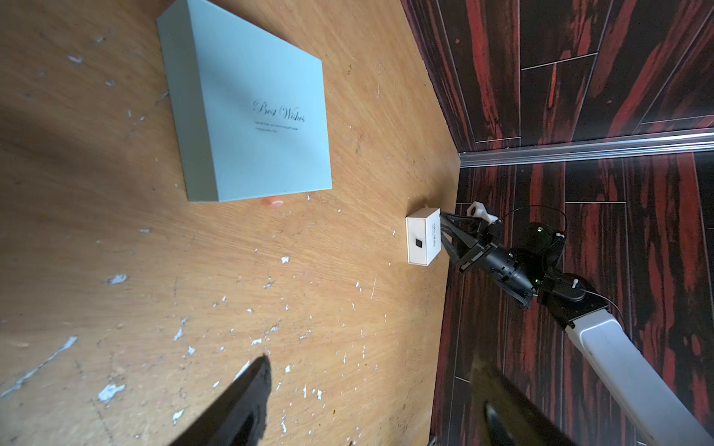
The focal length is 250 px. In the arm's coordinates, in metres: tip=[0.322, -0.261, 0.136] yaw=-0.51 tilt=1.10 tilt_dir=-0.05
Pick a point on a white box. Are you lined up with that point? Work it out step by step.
White box: at (422, 222)
Where the gripper would land if lowered straight down: (191, 304)
Error right in the picture ≈ 0.345 m
Error up in the picture ≈ 0.033 m
Picture right, in the arm's axes = (cos(yaw), sin(yaw)) = (cos(-0.51), sin(-0.51)) = (0.873, -0.488)
Picture up, in the arm's axes = (-sin(yaw), cos(yaw)) = (0.488, 0.873)
Move = error right · picture right + error up · picture up = 0.345 · (0.873, -0.488) + 0.033 · (0.488, 0.873) = (0.317, -0.140) m
New position = tip + move = (0.322, -0.261) + (0.317, -0.140) = (0.639, -0.401) m
Distance to move = √(0.317² + (-0.140)²) = 0.347 m
Lined up (within 0.02 m)? 0.347 ≥ 0.02, so no
